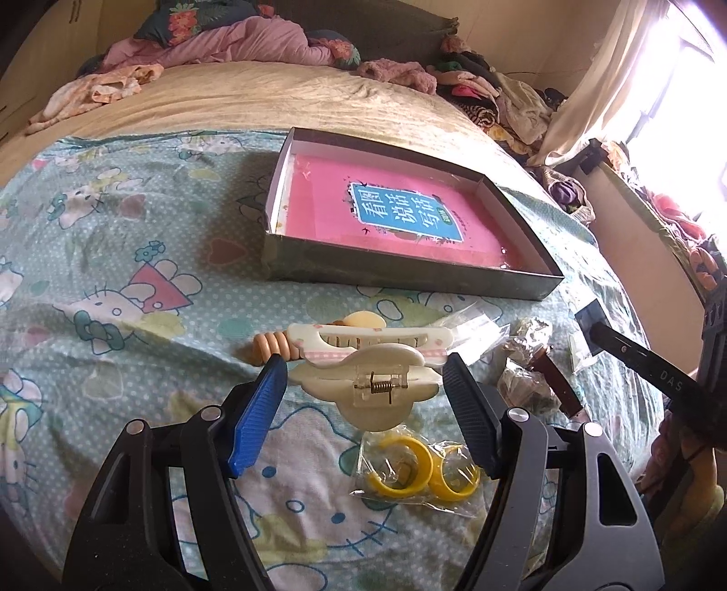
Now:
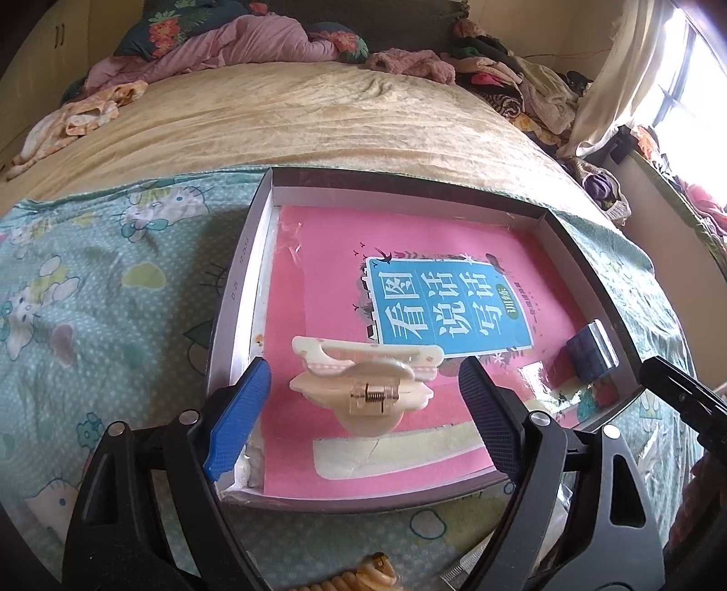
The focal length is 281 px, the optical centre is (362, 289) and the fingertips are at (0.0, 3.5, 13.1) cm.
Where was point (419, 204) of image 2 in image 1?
[388, 161]
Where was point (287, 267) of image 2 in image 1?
[301, 179]
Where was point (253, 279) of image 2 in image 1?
[281, 182]
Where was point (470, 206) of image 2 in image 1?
[423, 166]
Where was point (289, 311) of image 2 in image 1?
[303, 196]
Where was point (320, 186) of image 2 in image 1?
[323, 143]
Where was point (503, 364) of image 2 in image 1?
[438, 243]
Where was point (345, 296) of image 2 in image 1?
[337, 195]
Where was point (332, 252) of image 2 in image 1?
[329, 176]
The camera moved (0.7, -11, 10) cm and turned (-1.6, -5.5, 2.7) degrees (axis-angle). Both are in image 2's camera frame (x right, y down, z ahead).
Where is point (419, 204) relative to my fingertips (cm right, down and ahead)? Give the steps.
Same point in image 1: (388, 161)
Lens distortion: too large to triangulate
Depth ~ 24.7 cm
Right of the camera ~ 5.2 cm
Down from the camera ~ -7.8 cm
Offset = (right, down, depth) - fingertips = (5.2, -7.8, 24.7) - (0.0, 3.5, 13.1) = (5.2, -11.3, 11.6) cm
Would the fingertips close on that exact spot? no
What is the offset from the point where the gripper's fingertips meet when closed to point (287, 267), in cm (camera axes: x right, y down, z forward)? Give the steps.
Same point in image 1: (301, 179)
Lens distortion: too large to triangulate
Depth ~ 18.8 cm
Right of the camera ~ -5.2 cm
Down from the camera ~ -1.5 cm
Offset = (right, down, depth) - fingertips = (-5.2, -1.5, 18.8) - (0.0, 3.5, 13.1) = (-5.2, -5.0, 5.7) cm
Would the fingertips close on that exact spot? no
